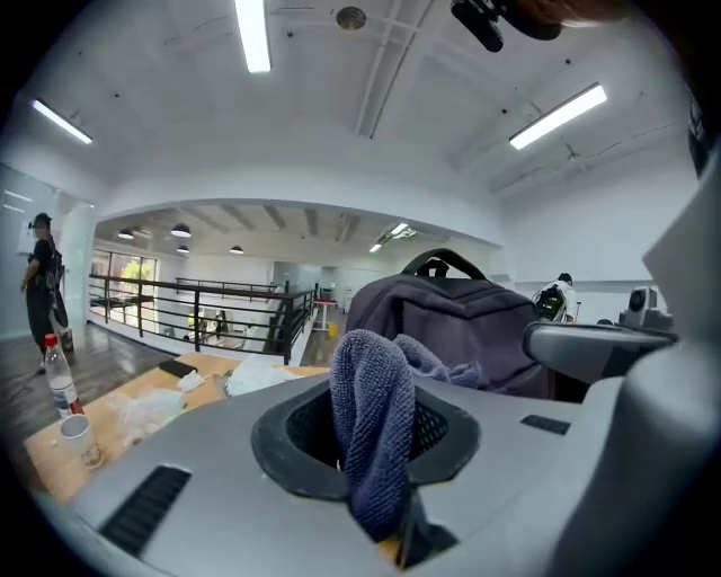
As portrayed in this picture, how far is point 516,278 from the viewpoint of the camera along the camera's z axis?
2449mm

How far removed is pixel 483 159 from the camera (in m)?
1.866

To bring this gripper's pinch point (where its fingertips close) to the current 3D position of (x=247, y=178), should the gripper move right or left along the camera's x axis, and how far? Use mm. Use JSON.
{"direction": "left", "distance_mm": 1532}

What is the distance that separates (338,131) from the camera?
6.428 feet

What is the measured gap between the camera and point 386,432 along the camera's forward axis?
6.2 centimetres

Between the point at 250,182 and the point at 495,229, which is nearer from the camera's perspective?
the point at 250,182

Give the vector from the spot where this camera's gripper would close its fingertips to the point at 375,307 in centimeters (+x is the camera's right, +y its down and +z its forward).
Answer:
(0.6, -3.4, 6.3)

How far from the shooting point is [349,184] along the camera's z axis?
6.805 ft

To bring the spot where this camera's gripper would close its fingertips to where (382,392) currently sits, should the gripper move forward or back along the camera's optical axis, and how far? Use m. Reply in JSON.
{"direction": "back", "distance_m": 0.043}

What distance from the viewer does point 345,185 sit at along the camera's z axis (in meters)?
2.065

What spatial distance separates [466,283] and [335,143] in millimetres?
2725

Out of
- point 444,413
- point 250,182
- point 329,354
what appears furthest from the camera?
point 329,354

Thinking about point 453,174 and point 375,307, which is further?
point 453,174

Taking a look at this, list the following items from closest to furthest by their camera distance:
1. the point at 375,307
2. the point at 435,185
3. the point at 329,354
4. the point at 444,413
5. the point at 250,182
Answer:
the point at 444,413, the point at 375,307, the point at 250,182, the point at 435,185, the point at 329,354

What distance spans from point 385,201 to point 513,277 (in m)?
2.646

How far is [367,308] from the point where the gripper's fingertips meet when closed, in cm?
7.7

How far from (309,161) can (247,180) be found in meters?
0.871

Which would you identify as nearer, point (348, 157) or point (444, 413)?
point (444, 413)

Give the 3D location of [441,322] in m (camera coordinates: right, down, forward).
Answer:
(0.094, 0.041, 0.190)

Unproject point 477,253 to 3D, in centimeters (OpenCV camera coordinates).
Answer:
(256.6, -78.5, 334.2)

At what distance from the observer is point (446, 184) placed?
2.347 meters

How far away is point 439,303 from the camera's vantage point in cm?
20.7

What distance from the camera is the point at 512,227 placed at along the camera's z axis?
249.1cm

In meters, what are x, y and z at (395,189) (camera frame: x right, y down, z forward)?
(0.484, -1.393, 2.197)

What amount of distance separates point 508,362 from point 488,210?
352.5cm

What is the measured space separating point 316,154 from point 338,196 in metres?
0.722

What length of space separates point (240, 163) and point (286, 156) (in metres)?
0.664
